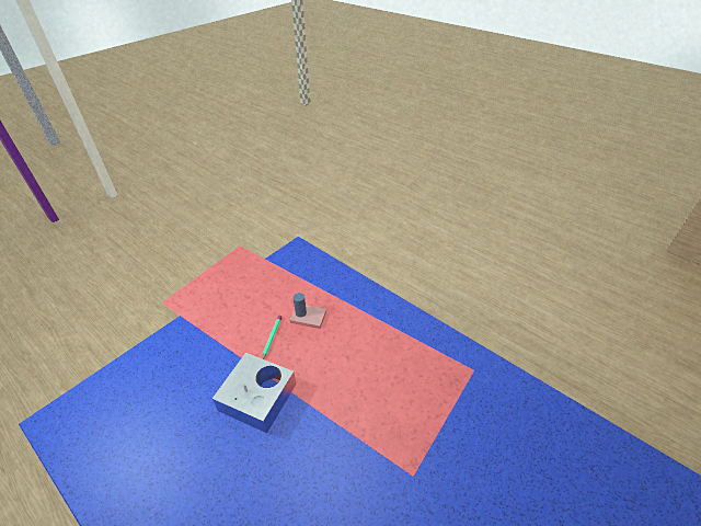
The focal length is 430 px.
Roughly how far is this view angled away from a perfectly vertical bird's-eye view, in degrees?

Approximately 47 degrees

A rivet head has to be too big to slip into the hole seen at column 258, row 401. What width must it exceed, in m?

Approximately 0.02 meters

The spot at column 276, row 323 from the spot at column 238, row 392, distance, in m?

Approximately 0.19 meters

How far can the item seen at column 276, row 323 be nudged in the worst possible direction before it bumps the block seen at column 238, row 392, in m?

Approximately 0.02 meters

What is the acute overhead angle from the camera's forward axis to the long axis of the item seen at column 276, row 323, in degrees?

Approximately 12 degrees

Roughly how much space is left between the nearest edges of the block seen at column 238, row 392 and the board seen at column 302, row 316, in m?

Approximately 0.13 meters

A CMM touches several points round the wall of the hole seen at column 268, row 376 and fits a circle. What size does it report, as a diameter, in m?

Approximately 0.05 meters

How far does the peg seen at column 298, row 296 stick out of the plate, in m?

Approximately 0.05 meters

